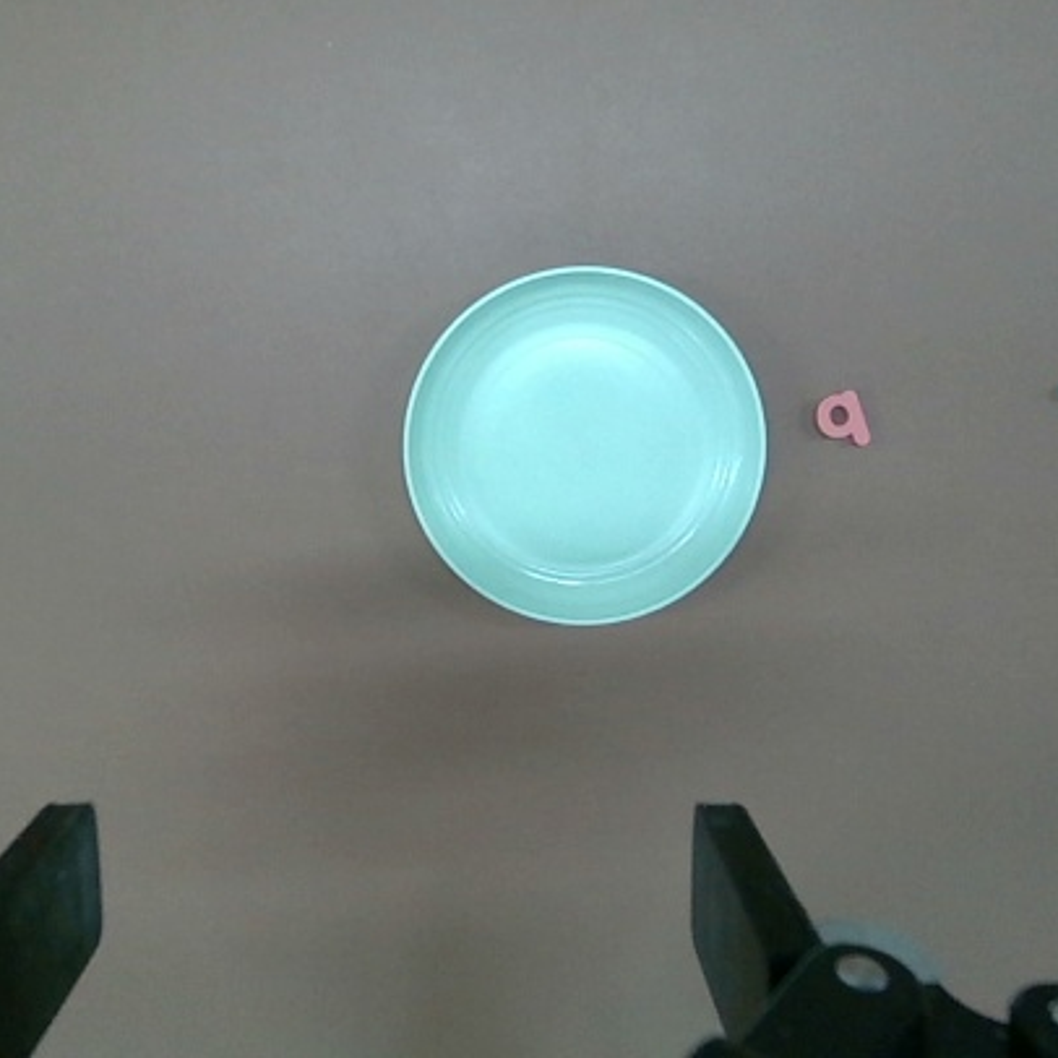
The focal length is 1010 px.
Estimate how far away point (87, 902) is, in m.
0.15
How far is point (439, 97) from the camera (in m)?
0.56
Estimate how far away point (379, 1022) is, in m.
0.62
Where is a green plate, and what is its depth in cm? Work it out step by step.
Position in the image: (587, 446)
Endpoints: (402, 445), (767, 445)
Size in pixels = 767 - 402 = 365 px
True size ≈ 19.7 cm
Depth = focal length * true size / size in pixels = 1010 * 19.7 / 365 = 54.5 cm
